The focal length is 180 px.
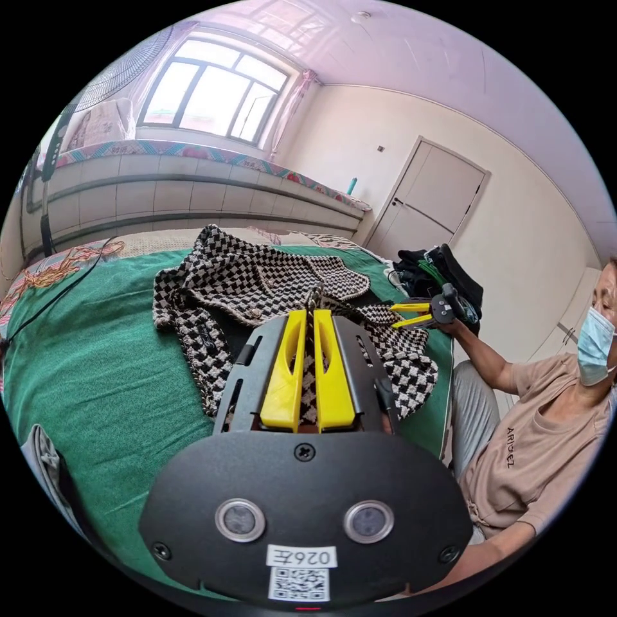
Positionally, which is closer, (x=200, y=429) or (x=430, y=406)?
(x=200, y=429)

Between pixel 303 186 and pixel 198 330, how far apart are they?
186.9 centimetres

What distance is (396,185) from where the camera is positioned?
7.718 feet

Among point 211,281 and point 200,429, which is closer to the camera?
point 200,429

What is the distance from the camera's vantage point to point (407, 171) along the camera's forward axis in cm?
216.0

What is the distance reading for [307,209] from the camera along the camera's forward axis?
1.884 metres

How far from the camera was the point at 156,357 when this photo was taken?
0.248 m

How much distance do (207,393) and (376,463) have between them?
0.273 metres

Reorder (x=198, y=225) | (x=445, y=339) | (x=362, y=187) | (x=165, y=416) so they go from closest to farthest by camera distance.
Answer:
(x=165, y=416), (x=445, y=339), (x=198, y=225), (x=362, y=187)

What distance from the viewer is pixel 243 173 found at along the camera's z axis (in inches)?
43.21

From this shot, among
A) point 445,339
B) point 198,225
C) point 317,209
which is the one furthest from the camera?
point 317,209

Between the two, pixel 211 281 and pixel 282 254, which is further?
pixel 282 254

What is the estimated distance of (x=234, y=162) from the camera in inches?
38.43

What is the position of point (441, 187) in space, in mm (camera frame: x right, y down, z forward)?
(2067, -1975, 1962)

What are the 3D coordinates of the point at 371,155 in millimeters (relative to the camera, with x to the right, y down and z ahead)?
(1096, -2809, 2370)

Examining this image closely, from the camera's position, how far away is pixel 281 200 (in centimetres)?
154.3

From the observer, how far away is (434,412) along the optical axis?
1.295 ft

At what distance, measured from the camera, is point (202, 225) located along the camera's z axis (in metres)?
1.140

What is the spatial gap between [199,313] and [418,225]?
3227 mm

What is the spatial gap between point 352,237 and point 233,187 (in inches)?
98.17

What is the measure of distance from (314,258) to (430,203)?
279.7cm

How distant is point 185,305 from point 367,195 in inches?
134.12

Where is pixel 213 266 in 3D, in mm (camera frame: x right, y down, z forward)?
(-240, -118, 401)
